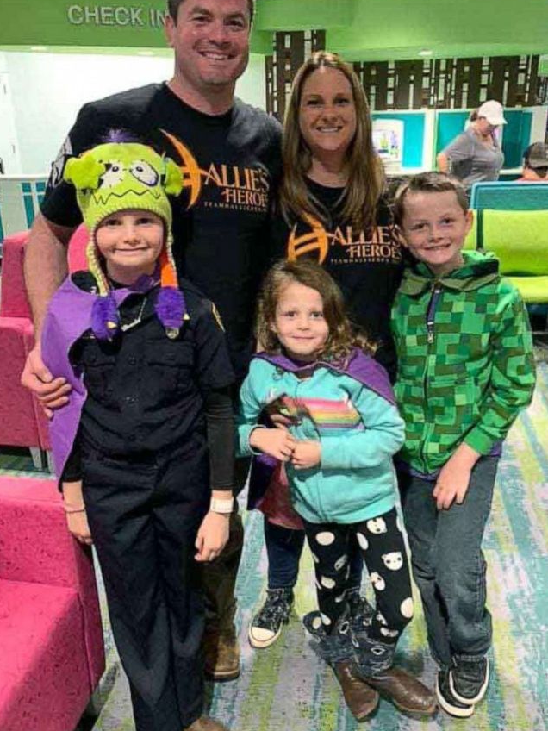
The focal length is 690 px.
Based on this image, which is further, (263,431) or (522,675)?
(522,675)

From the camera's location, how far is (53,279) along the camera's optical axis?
1660 millimetres

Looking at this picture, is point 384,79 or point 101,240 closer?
point 101,240

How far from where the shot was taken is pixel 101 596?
2.37m

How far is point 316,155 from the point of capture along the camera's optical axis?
1.68 meters

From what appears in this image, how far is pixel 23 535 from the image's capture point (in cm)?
167

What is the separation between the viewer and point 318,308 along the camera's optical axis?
158 cm

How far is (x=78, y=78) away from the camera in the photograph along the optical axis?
10.5 m

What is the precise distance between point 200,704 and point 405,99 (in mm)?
10226

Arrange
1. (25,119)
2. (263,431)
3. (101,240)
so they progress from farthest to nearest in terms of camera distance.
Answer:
(25,119), (263,431), (101,240)

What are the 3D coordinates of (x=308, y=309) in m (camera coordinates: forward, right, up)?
(1.58, 0.08, 0.13)

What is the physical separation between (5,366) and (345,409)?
6.68ft

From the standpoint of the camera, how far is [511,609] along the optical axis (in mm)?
2274

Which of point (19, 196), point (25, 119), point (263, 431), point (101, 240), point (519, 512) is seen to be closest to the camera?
point (101, 240)

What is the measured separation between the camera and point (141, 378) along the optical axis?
55.8 inches

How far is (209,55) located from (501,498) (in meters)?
2.22

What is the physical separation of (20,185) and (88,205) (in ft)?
22.2

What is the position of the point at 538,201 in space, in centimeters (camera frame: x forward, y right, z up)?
(485, 185, 115)

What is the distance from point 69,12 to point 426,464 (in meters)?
7.83

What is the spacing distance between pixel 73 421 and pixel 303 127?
2.84ft

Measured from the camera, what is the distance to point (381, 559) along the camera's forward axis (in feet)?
5.54

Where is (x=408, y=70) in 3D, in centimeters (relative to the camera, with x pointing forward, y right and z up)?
(1028, 201, 440)

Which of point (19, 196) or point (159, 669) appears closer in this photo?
point (159, 669)
